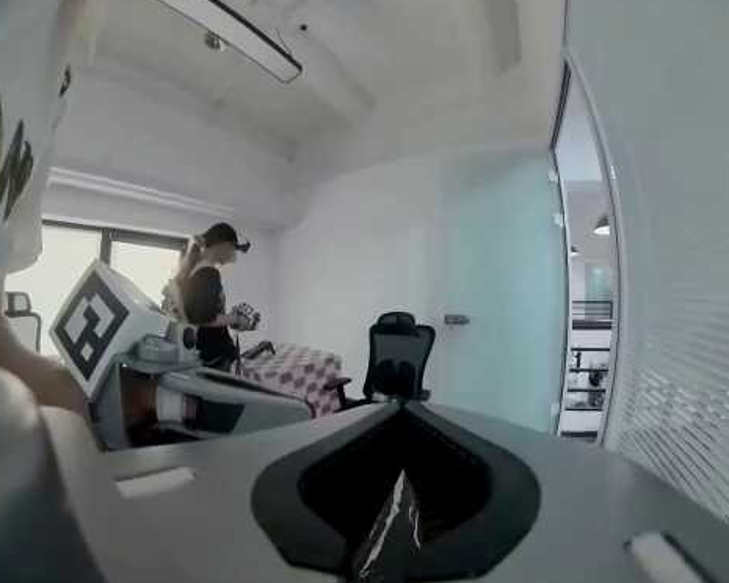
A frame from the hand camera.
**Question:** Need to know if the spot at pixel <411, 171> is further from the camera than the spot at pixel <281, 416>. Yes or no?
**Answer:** yes

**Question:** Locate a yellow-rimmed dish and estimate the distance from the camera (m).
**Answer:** I don't see any yellow-rimmed dish in this image.

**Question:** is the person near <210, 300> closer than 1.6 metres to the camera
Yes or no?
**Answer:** yes

